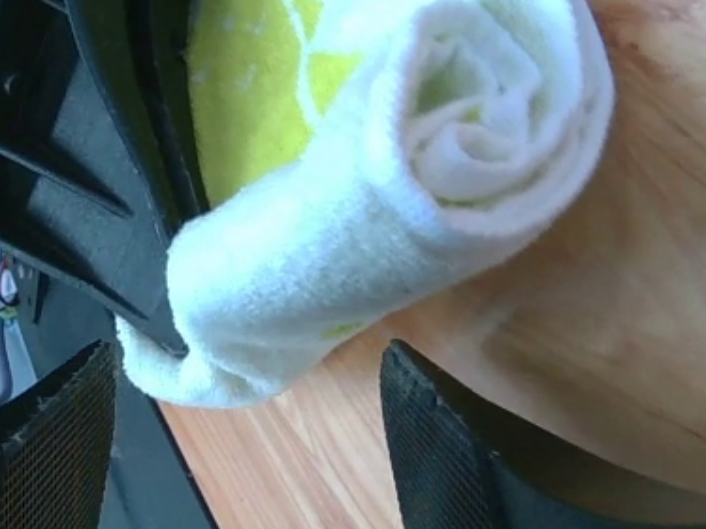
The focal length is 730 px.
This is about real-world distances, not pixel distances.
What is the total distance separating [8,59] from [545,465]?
15.2cm

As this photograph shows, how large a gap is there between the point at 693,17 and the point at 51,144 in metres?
0.140

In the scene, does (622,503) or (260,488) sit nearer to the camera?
(622,503)

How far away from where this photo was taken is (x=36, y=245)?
0.181 meters

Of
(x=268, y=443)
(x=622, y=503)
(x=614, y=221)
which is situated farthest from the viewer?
(x=268, y=443)

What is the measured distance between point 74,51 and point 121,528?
0.772ft

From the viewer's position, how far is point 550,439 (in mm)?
101

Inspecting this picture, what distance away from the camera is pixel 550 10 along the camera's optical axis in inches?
4.46

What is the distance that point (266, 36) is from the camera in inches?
6.87

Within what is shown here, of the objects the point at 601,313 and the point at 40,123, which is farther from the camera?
the point at 40,123

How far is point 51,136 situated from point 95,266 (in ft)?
0.114

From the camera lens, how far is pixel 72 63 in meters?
0.170

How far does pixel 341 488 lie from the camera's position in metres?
0.191

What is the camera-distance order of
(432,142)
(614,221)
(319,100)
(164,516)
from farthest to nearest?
(164,516) → (319,100) → (614,221) → (432,142)

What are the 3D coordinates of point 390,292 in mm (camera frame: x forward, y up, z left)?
(117, -4, -6)

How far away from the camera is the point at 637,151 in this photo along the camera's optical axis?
0.121 m

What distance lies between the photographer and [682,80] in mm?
114

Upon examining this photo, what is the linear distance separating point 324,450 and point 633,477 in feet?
0.384

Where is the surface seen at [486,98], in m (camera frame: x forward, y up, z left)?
(0.111, 0.024, -0.019)

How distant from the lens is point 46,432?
97mm

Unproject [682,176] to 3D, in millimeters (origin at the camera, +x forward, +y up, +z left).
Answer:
(115, 13, -48)

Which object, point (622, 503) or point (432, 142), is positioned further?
point (432, 142)

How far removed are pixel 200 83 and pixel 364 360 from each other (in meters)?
0.083
